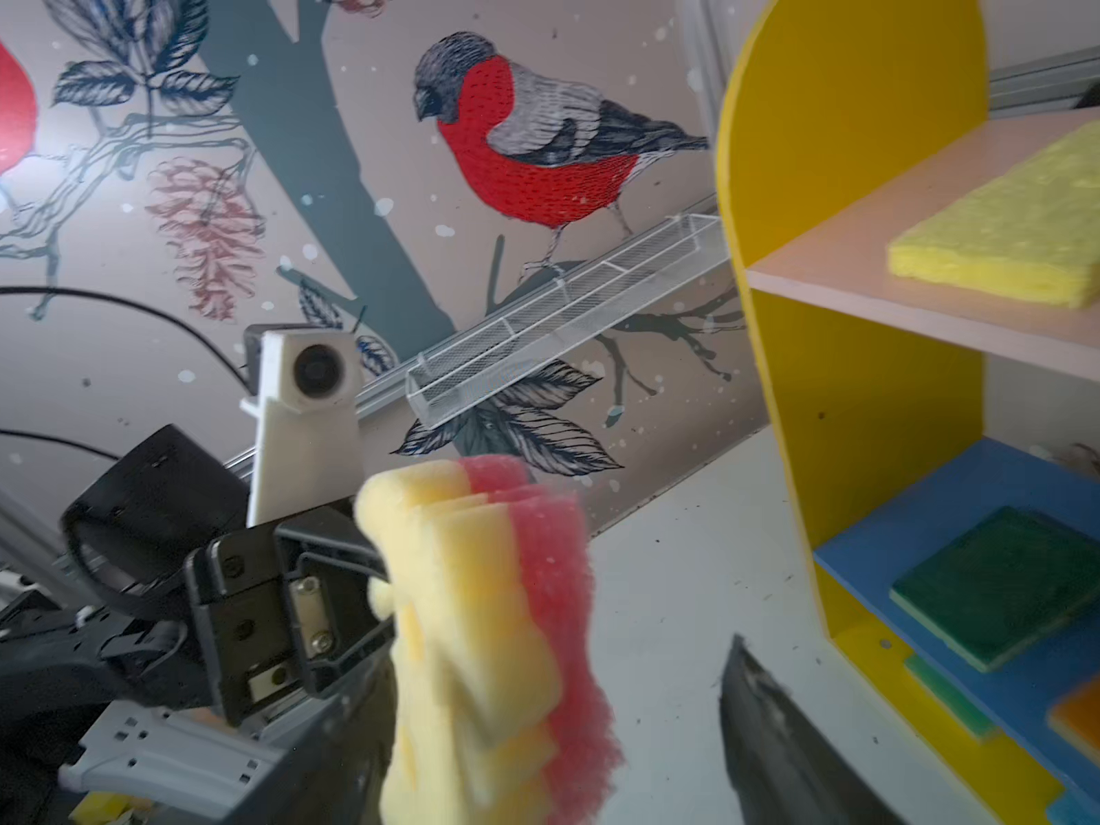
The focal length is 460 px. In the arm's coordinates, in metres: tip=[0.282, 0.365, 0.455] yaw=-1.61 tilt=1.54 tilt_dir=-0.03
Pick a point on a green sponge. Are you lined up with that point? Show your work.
Green sponge: pixel (1000, 588)
Spot straight below the gripper: (555, 670)
Error right in the picture: about 0.233 m
Error up in the picture: about 0.165 m
Picture right, in the arm's axes = (cos(yaw), sin(yaw)) = (cos(-1.61), sin(-1.61)) = (-0.039, -0.999)
Picture up, in the arm's axes = (-sin(yaw), cos(yaw)) = (0.999, -0.039)
Move = error right * picture right + error up * picture up = 0.233 * (-0.039, -0.999) + 0.165 * (0.999, -0.039) = (0.156, -0.239) m
New position = tip + move = (0.282, 0.365) + (0.156, -0.239) = (0.438, 0.126) m
Length of the move = sqrt(0.156^2 + (-0.239)^2) = 0.285 m
Lined up (within 0.02 m)? 0.285 >= 0.02, so no
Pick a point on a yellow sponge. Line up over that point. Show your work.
Yellow sponge: pixel (1083, 179)
Spot straight below the gripper: (555, 670)
Error right in the picture: about 0.232 m
Error up in the picture: about 0.150 m
Picture right, in the arm's axes = (cos(yaw), sin(yaw)) = (cos(-1.61), sin(-1.61)) = (-0.039, -0.999)
Picture up, in the arm's axes = (-sin(yaw), cos(yaw)) = (0.999, -0.039)
Move = error right * picture right + error up * picture up = 0.232 * (-0.039, -0.999) + 0.150 * (0.999, -0.039) = (0.141, -0.238) m
New position = tip + move = (0.282, 0.365) + (0.141, -0.238) = (0.423, 0.127) m
Length of the move = sqrt(0.141^2 + (-0.238)^2) = 0.277 m
Lined up to begin with (within 0.02 m)? 0.277 >= 0.02, so no
